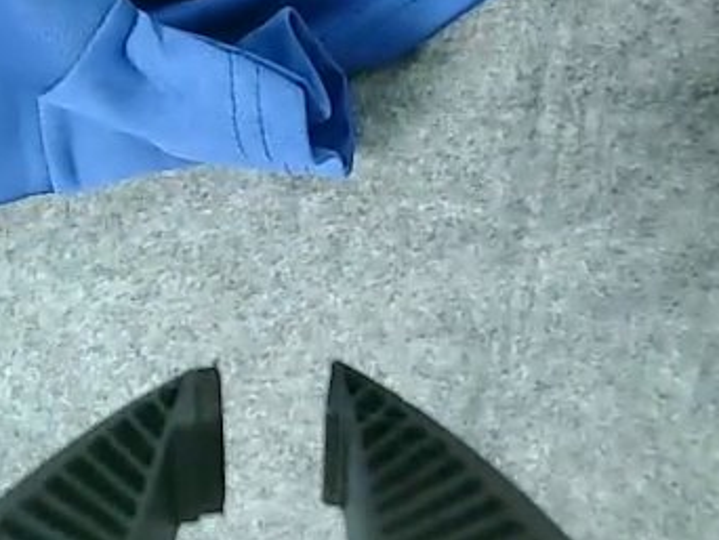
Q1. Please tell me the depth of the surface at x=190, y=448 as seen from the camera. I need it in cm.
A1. 11.9 centimeters.

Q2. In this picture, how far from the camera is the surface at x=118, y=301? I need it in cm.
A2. 29.6 centimeters.

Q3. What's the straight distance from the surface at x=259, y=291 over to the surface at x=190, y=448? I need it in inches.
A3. 6.6 inches.

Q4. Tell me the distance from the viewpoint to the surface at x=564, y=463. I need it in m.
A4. 0.268 meters.

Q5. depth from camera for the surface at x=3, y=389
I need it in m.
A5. 0.306 meters.

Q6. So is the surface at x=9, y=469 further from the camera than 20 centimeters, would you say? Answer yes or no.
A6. Yes.

